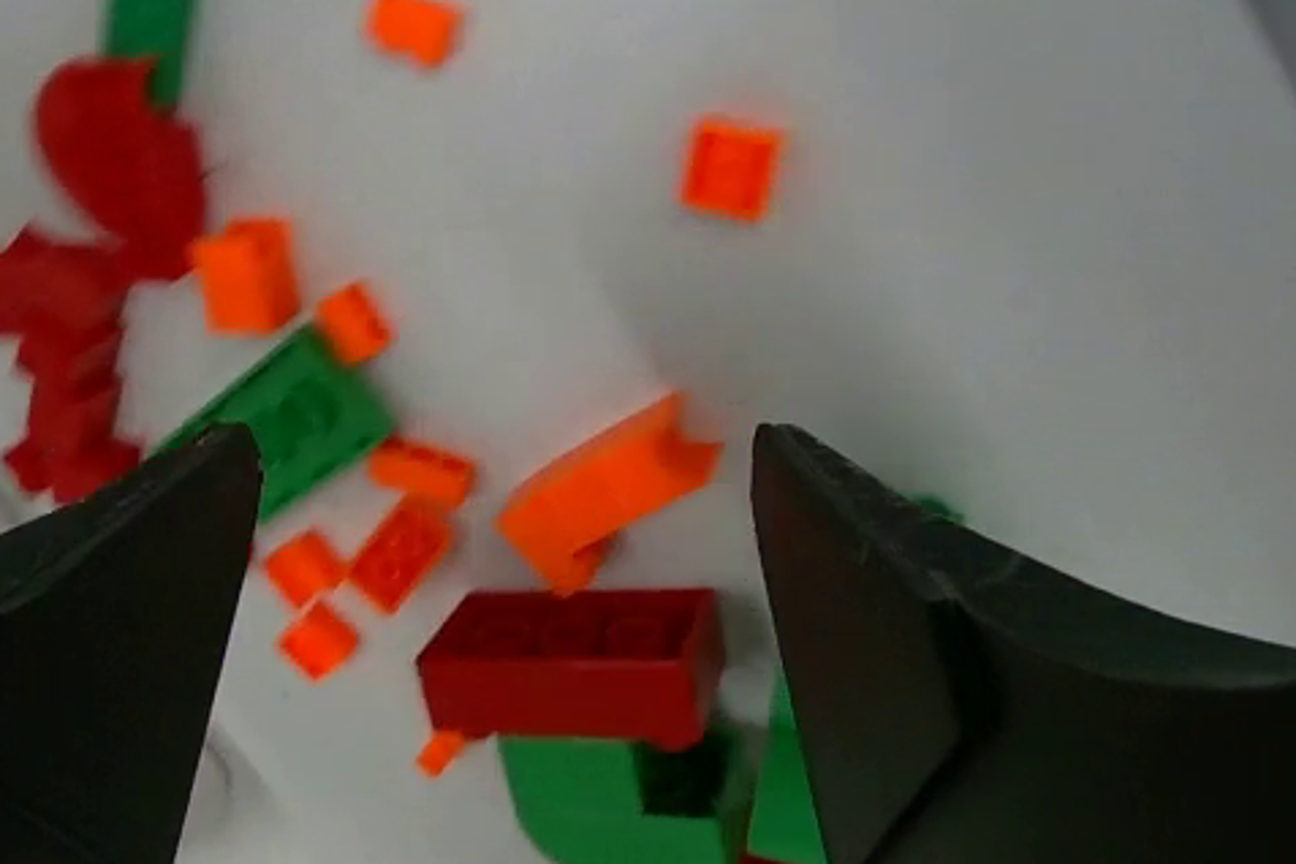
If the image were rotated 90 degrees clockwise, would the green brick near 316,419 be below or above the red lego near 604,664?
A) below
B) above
B
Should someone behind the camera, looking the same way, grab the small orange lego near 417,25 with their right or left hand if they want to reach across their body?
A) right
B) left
A
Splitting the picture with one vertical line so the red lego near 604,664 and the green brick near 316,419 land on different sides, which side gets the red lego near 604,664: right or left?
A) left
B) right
B
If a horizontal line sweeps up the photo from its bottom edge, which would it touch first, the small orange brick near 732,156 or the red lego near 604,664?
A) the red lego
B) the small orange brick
A
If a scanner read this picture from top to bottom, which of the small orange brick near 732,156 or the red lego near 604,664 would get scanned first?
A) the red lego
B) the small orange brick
B
